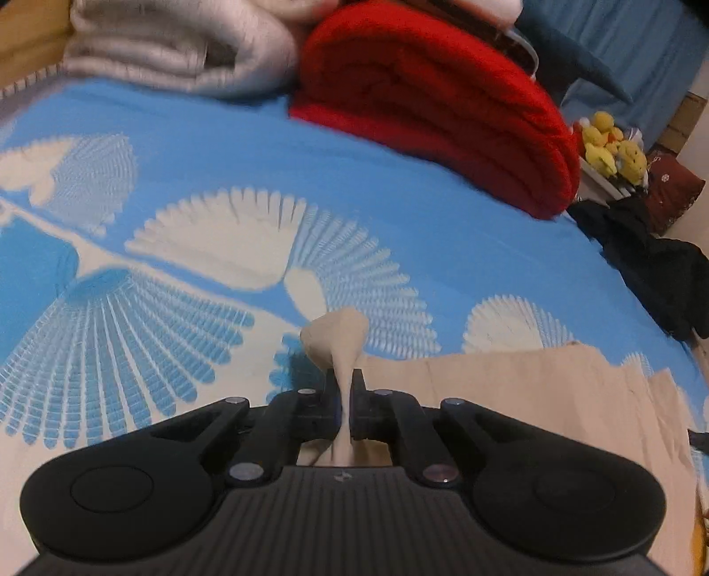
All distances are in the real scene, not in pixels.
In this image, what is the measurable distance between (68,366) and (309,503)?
19.1 cm

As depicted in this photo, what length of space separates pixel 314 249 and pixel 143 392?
0.601 ft

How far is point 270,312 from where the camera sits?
229mm

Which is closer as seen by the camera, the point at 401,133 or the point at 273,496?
the point at 273,496

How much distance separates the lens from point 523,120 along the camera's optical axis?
0.417 meters

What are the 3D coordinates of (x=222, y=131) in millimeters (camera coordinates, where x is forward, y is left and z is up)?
(376, 161, 216)

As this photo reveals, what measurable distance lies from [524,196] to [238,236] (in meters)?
0.523

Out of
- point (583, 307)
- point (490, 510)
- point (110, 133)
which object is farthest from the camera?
point (583, 307)

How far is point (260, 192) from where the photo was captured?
0.316 meters

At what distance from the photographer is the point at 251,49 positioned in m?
0.364

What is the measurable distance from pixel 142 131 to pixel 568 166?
68.8 centimetres

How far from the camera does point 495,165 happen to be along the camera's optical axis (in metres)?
0.505

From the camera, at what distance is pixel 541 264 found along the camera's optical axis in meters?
0.441

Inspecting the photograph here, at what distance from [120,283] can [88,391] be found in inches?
3.33

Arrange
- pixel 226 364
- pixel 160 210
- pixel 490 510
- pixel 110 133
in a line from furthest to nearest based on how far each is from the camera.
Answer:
1. pixel 110 133
2. pixel 160 210
3. pixel 226 364
4. pixel 490 510

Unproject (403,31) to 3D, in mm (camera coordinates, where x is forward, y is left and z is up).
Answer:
(348, -81, 370)

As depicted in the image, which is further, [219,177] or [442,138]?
[442,138]

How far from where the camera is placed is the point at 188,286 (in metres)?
0.218

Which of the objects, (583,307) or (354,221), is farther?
(583,307)

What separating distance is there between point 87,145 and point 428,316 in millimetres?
431

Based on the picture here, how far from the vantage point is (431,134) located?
0.486 meters

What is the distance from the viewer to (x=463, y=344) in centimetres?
27.4

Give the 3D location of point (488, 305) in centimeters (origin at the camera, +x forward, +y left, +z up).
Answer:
(32.5, -15.1, -1.0)
